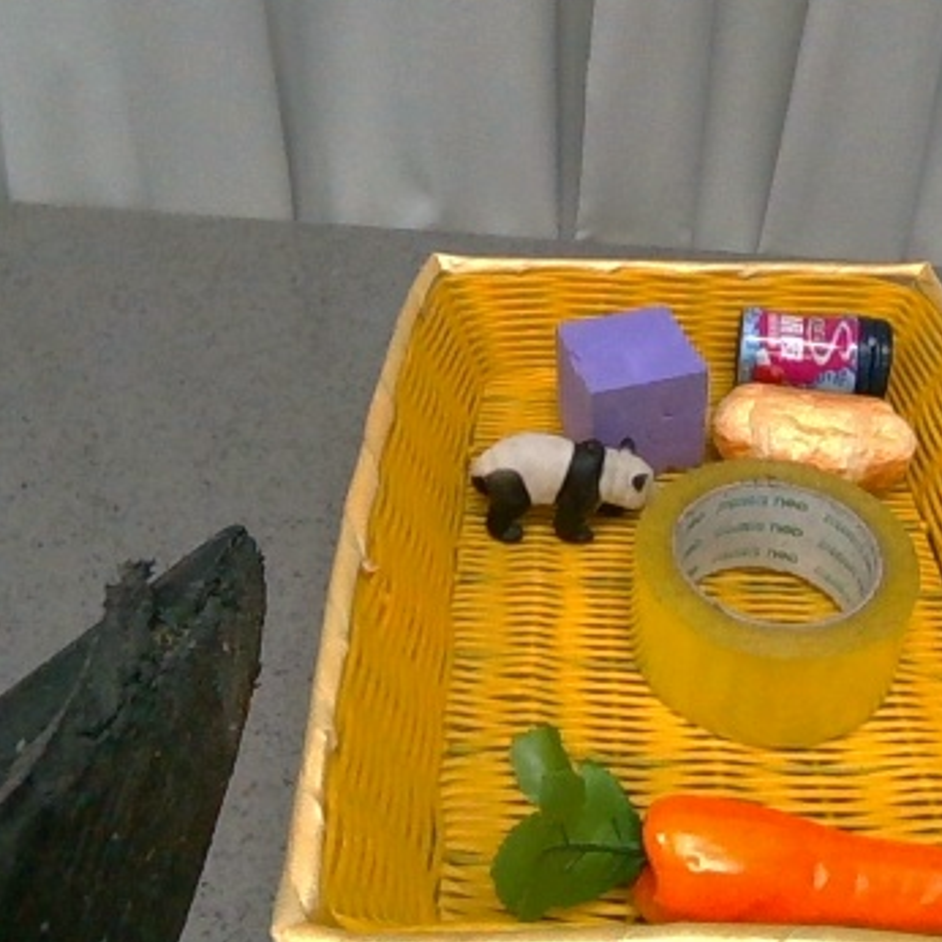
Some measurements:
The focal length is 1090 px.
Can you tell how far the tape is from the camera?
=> 0.382m
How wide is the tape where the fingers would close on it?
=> 0.101m
